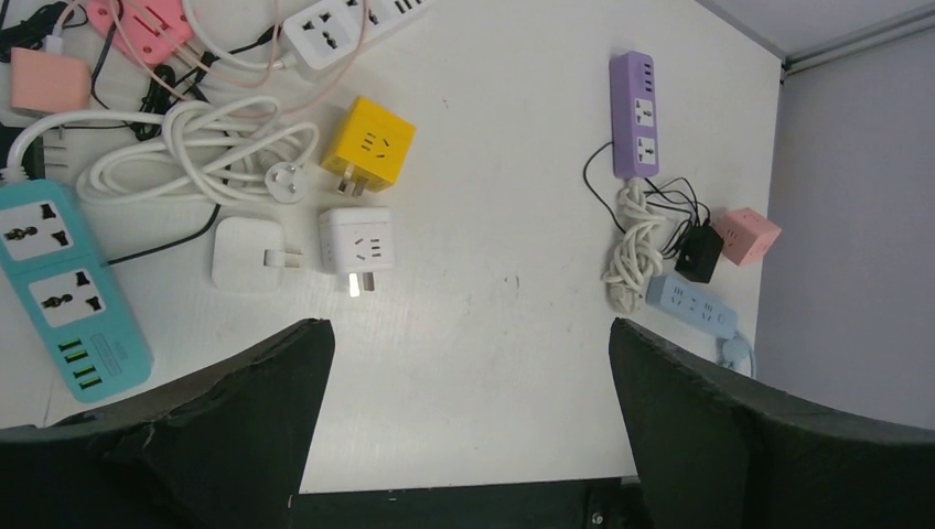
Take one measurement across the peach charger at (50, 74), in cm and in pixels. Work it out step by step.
True span ≈ 5.4 cm
Edge pixels: (50, 35), (50, 112)
Apparent span = 112 - 35 = 77 px
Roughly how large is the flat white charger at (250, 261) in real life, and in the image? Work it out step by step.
True span ≈ 5.8 cm
Edge pixels: (247, 291), (256, 219)
Apparent span = √((256 - 247)² + (291 - 219)²) = 73 px
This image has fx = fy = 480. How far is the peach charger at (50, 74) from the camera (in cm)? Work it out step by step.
Distance = focal length × true span / apparent span = 480 × 5.4 / 77 = 33.7 cm
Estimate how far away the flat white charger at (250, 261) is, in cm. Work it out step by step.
Distance = focal length × true span / apparent span = 480 × 5.8 / 73 = 38.1 cm
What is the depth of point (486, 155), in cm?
50.8
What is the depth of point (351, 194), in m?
0.437
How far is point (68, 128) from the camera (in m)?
0.348
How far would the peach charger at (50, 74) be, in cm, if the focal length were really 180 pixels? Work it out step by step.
Distance = focal length × true span / apparent span = 180 × 5.4 / 77 = 12.6 cm
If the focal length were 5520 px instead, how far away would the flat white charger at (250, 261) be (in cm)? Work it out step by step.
Distance = focal length × true span / apparent span = 5520 × 5.8 / 73 = 438.6 cm
